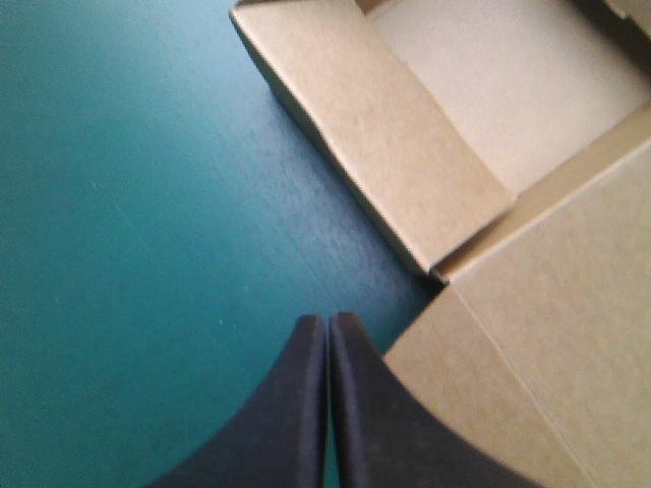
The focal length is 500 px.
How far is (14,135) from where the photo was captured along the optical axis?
0.36 meters

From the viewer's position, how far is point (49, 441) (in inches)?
13.04

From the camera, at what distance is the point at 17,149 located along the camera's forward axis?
1.172 ft

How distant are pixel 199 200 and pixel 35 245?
0.12m

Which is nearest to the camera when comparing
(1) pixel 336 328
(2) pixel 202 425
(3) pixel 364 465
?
(3) pixel 364 465

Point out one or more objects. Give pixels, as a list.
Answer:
- flat lid (549, 346)

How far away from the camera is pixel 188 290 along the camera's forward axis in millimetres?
338

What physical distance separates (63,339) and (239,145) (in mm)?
175

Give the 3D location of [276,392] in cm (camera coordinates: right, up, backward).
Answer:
(-0.7, -2.9, -8.3)

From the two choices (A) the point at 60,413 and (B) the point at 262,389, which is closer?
(B) the point at 262,389

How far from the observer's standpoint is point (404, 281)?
0.33 metres

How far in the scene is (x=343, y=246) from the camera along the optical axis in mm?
339

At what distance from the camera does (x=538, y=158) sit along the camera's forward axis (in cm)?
33.3

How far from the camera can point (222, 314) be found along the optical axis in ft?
1.10

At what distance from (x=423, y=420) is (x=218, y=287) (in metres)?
0.28

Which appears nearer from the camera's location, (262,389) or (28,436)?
(262,389)

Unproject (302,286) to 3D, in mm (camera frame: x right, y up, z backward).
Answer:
(-12, -45, -334)

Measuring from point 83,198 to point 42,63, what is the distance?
0.10 metres
